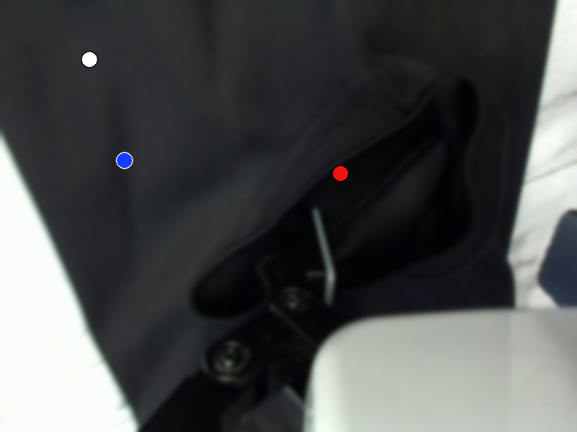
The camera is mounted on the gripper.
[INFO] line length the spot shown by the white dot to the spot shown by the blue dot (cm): 3
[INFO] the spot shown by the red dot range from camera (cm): 17
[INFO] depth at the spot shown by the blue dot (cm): 14
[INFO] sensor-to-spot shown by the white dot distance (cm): 12
